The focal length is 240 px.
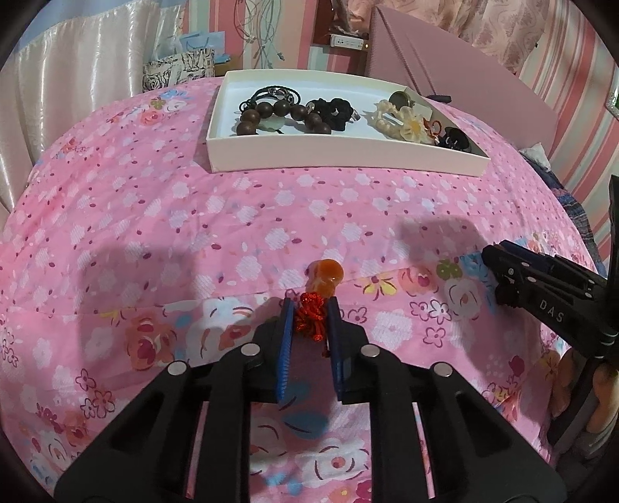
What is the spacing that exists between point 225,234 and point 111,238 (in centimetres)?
9.5

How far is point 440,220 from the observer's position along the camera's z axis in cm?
18.9

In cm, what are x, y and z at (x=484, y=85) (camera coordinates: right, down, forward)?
(101.1, -93.1, 85.1)

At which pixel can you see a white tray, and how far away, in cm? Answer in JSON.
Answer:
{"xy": [341, 157], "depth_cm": 20.4}

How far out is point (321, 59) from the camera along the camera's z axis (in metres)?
0.842

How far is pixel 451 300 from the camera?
0.467ft

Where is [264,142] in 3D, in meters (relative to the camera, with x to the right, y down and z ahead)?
(-0.036, -0.083, 0.175)

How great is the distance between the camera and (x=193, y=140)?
8.48 inches

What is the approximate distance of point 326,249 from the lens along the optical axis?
0.513 feet

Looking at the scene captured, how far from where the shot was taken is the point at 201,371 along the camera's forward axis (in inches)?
2.55

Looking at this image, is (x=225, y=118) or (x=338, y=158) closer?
(x=338, y=158)

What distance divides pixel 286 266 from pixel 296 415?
86 mm

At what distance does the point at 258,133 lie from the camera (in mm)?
232

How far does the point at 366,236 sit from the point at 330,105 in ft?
0.619

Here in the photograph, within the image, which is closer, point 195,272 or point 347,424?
point 347,424

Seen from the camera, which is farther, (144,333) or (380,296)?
(380,296)

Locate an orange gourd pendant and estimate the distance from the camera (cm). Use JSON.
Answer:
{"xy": [325, 277], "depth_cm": 13.8}

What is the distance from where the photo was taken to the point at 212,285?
13.0cm

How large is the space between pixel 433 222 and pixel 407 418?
6.99 inches

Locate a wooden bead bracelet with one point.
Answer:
[282, 112]
